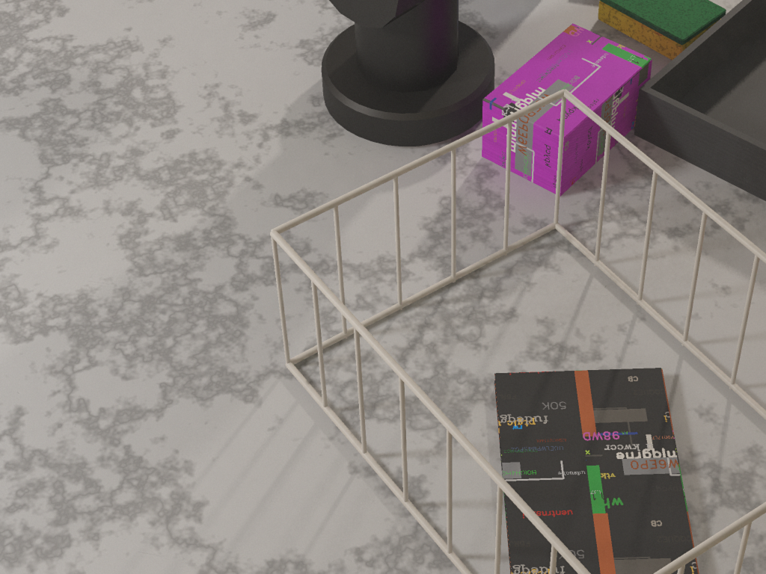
**the depth at the surface at [281, 569], in m? Round it.**
1.0

**How far away from the viewer does the box at [588, 78] sit, in m? Round it.**
1.2

**What depth does the camera see the surface at [756, 158] at, in m? Round it.**
1.2

**Estimate the camera's range to the surface at [437, 113]. Give it in m. Round it.**
1.3

**Depth reading at the surface at [187, 309], in m? Round it.**
1.2

**From the camera, how far is the surface at [12, 120], in m? Round it.**
1.3

